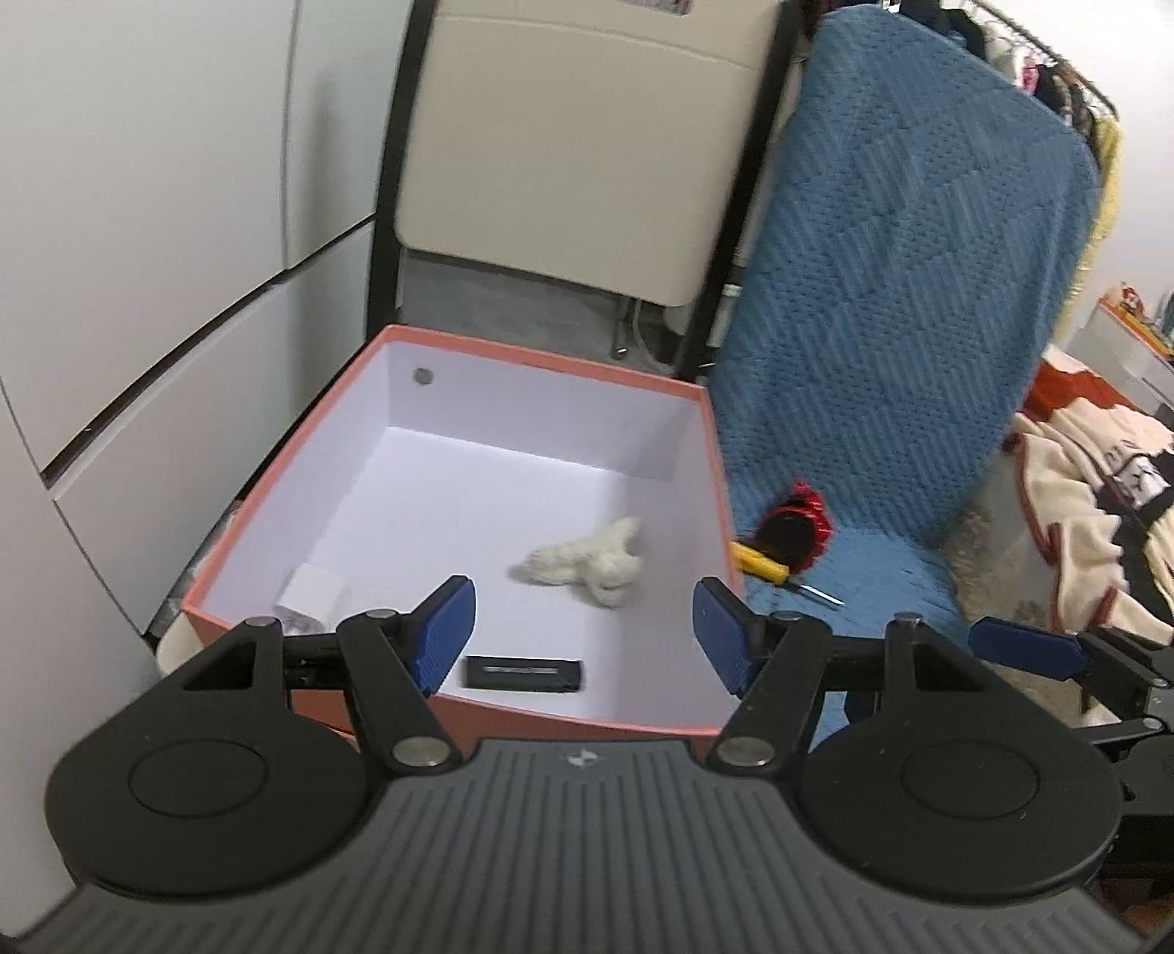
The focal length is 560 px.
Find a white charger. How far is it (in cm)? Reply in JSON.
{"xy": [312, 591], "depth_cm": 35.6}
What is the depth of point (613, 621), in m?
0.425
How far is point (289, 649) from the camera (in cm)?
8.6
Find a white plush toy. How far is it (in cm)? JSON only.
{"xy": [588, 561], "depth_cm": 43.0}
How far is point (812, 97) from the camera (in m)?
0.352
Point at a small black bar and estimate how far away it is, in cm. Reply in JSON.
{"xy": [524, 674], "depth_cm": 36.6}
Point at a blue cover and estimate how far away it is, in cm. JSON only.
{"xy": [902, 293], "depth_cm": 43.7}
